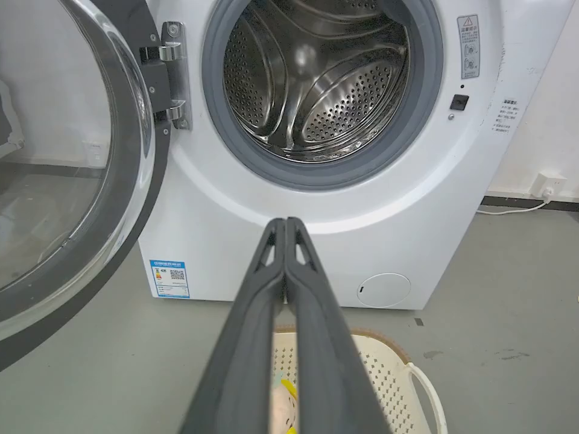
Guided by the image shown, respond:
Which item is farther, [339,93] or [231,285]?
[339,93]

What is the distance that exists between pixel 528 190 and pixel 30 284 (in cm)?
144.2

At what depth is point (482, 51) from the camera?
37.9cm

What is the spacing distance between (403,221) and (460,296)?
385 mm

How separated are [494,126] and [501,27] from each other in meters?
0.133

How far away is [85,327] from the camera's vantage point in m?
0.600

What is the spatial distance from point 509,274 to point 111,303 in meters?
1.041

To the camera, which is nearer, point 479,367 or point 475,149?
point 475,149

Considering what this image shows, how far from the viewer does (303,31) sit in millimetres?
673

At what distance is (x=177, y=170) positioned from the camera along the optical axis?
0.462 meters

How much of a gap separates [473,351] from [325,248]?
410mm

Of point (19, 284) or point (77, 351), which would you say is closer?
point (19, 284)

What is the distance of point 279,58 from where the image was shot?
2.337ft

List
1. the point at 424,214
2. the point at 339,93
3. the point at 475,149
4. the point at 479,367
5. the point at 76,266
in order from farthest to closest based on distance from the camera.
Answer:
the point at 339,93, the point at 479,367, the point at 424,214, the point at 475,149, the point at 76,266

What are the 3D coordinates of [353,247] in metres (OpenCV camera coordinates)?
(0.119, 0.058, 0.553)

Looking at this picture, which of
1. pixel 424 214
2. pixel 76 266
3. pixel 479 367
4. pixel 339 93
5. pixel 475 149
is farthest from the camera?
pixel 339 93

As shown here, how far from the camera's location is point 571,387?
56.5 cm

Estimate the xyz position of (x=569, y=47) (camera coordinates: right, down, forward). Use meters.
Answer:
(0.841, -0.510, 0.814)

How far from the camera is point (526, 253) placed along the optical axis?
2.985 feet

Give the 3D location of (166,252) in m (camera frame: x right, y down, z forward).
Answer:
(-0.233, 0.068, 0.557)

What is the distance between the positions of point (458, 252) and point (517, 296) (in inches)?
7.45

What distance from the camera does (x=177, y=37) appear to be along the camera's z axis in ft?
1.221

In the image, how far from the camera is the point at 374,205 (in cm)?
51.8
